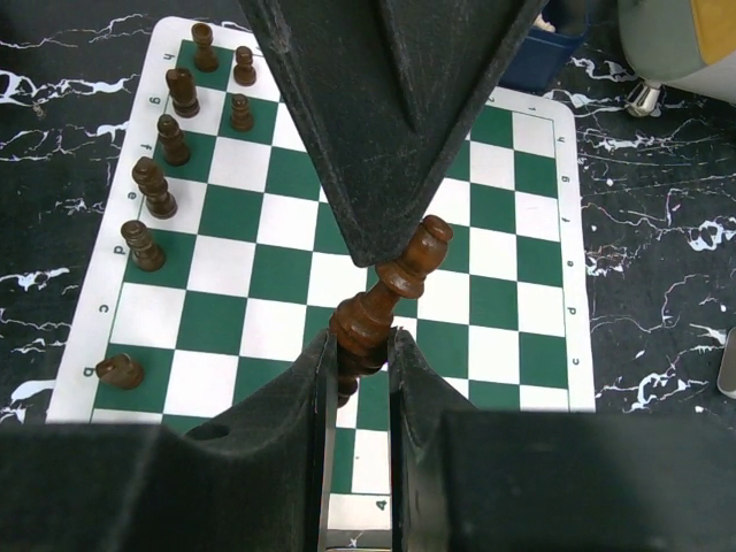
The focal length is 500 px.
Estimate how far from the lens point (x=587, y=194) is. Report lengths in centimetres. roughly 39.4 cm
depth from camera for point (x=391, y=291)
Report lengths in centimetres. roughly 13.0 cm
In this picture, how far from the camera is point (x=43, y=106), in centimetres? roughly 33.1 cm
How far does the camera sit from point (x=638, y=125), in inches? roughly 16.9 in
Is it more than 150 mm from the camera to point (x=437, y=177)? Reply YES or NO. NO
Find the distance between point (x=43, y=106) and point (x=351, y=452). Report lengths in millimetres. roughly 296 mm
